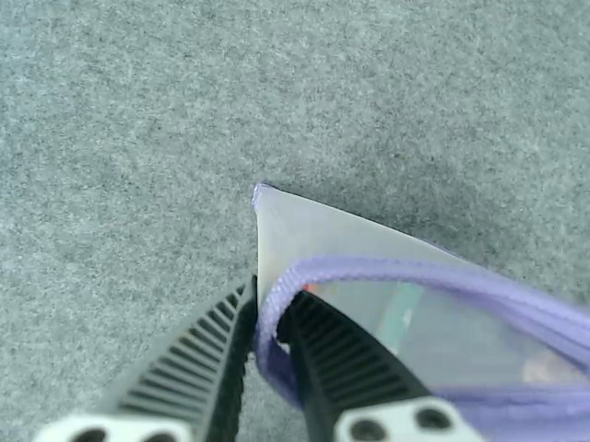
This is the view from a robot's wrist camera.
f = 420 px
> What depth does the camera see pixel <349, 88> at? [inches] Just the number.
12.6
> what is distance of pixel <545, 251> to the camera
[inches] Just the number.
13.1
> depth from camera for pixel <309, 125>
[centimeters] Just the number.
31.2
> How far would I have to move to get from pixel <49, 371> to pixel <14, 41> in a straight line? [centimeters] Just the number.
22.3
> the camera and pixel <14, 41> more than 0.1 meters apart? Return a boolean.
True
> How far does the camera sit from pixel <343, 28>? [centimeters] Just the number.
32.4
